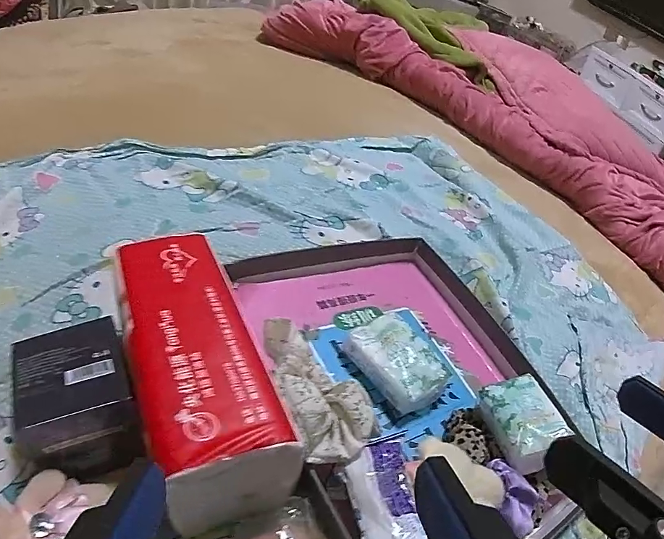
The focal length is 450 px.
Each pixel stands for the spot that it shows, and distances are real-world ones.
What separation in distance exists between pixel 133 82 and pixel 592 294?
2.774 ft

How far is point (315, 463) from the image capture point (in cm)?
25.3

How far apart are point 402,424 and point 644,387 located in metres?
0.191

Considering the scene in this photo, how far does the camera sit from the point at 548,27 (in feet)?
6.974

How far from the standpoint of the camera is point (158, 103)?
0.673m

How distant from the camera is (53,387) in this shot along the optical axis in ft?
0.699

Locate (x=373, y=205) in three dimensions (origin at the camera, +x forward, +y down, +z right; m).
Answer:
(0.560, -0.081, 0.053)

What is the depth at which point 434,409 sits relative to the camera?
0.333 m

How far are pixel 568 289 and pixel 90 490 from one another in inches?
21.91

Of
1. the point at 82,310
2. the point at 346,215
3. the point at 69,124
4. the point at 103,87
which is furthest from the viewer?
the point at 103,87

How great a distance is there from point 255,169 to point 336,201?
11.4 cm

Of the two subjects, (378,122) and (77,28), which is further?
(77,28)

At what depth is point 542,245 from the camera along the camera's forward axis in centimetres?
58.0

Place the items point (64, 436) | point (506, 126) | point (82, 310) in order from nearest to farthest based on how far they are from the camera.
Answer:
1. point (64, 436)
2. point (82, 310)
3. point (506, 126)

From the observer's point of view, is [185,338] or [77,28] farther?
[77,28]

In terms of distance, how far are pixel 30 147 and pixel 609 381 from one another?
784mm

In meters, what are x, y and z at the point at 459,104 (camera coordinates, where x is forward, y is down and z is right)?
(0.871, -0.355, 0.269)

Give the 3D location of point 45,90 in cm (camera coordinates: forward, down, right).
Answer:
(67.0, -37.0, -52.1)

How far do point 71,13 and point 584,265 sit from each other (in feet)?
8.211

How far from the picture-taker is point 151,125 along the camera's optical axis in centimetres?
60.4

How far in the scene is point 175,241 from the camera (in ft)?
0.976

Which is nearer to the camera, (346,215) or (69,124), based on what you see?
(346,215)

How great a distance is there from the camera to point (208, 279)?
27.5cm
